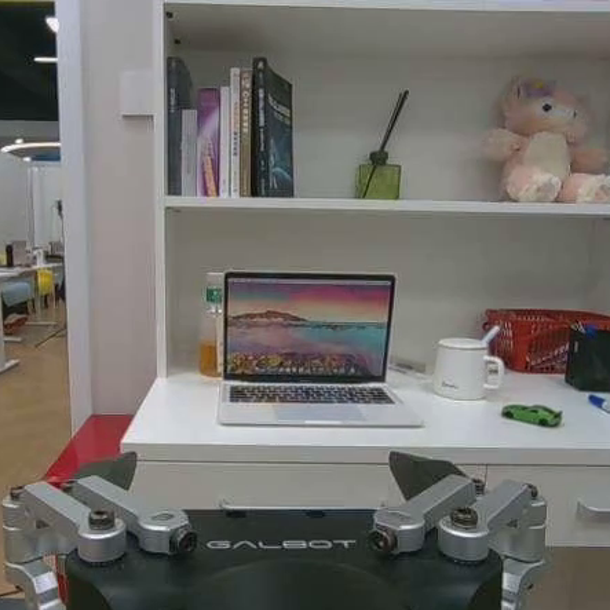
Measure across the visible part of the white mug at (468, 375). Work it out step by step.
Actual size: about 10.6 cm
Opposite edges: (465, 400), (473, 339)
Size in pixels = sqrt((473 - 465)^2 + (400 - 339)^2) = 62 px
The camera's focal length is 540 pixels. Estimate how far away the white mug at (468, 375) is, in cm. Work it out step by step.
Depth = focal length * actual size / size in pixels = 540 * 10.6 / 62 = 92.3 cm
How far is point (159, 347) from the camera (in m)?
1.037
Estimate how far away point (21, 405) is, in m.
3.284
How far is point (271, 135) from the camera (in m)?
1.056
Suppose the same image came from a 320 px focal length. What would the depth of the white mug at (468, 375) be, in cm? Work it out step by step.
Depth = focal length * actual size / size in pixels = 320 * 10.6 / 62 = 54.7 cm
